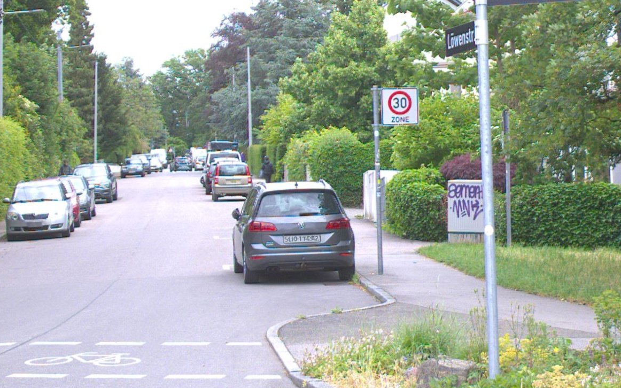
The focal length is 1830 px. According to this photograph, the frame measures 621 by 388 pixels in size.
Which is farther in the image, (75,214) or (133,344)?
(75,214)

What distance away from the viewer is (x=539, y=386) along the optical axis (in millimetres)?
12408

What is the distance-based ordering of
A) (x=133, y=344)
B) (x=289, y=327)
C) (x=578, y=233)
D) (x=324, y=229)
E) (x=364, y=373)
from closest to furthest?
(x=364, y=373) → (x=133, y=344) → (x=289, y=327) → (x=324, y=229) → (x=578, y=233)

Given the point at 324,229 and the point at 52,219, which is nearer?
the point at 324,229

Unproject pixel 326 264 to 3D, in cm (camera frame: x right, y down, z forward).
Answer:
(25, 107, 2817)

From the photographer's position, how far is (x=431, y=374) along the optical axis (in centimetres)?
1343

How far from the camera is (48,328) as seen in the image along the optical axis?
864 inches

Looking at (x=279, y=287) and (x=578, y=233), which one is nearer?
(x=279, y=287)

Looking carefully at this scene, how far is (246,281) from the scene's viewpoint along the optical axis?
2969 centimetres

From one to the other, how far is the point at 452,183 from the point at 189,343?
955 inches

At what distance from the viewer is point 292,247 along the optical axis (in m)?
28.2

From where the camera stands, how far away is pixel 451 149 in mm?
46914

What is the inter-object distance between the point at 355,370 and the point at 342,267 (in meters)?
13.6

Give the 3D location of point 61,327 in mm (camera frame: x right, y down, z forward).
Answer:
(-2953, 1578, 21801)

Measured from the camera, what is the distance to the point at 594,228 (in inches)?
1491

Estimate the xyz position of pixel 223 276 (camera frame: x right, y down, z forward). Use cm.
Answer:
(-148, 139, 3129)

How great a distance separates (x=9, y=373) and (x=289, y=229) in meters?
11.7

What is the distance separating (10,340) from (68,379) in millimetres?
4541

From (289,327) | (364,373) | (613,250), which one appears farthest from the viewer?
(613,250)

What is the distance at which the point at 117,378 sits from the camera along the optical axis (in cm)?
1624

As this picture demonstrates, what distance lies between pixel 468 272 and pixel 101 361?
1272 cm

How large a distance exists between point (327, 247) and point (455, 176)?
1546 centimetres

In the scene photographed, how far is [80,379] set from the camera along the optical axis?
16.2 metres
